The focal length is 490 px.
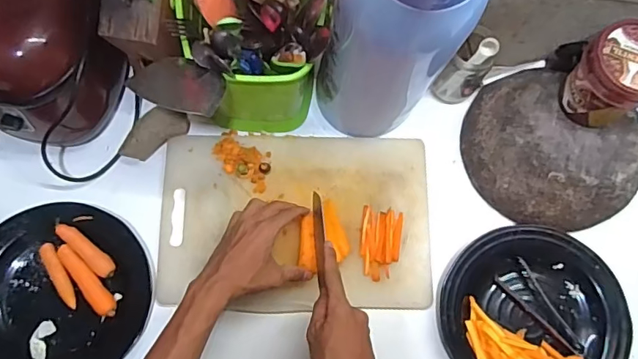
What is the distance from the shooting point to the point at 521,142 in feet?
2.093

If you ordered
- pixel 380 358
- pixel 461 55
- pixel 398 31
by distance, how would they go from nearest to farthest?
pixel 398 31
pixel 380 358
pixel 461 55

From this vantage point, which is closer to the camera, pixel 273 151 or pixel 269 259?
pixel 269 259

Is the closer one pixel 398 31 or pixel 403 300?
pixel 398 31

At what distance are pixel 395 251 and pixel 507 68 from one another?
12.39 inches

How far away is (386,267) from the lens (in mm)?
611

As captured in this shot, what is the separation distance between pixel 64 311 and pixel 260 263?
270mm

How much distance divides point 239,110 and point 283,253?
0.202 m

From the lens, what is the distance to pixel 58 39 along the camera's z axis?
0.536 meters

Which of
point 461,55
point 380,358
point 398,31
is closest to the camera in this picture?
point 398,31

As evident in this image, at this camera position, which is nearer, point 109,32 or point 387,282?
point 109,32

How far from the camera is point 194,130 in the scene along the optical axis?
0.676 meters

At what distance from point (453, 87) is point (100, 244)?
0.515 metres

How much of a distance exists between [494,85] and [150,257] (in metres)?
0.510

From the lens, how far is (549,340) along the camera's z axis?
2.002ft

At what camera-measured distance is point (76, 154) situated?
25.50 inches

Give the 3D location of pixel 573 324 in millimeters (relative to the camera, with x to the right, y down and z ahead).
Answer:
(317, 184, 615)

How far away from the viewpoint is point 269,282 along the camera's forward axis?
542mm

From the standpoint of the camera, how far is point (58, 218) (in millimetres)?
596

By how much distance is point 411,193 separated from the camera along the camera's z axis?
2.165 feet

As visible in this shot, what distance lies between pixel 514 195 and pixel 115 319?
0.529 metres

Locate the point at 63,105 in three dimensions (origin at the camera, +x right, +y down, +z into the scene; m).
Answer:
(-0.304, -0.087, 0.571)

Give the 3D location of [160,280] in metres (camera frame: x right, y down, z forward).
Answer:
(-0.205, 0.130, 0.605)
